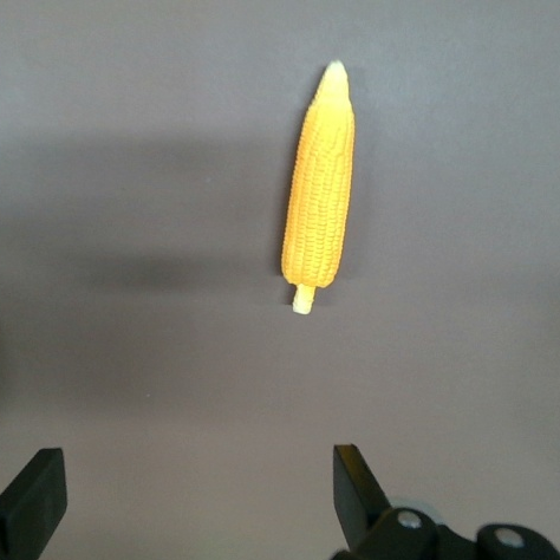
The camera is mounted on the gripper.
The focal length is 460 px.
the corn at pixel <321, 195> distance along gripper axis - 21.6 centimetres.
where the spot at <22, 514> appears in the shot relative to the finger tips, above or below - Below.
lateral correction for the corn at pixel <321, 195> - Right: 8.6 centimetres.
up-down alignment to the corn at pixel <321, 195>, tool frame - Up: 10.8 centimetres.
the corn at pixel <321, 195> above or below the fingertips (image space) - Above.
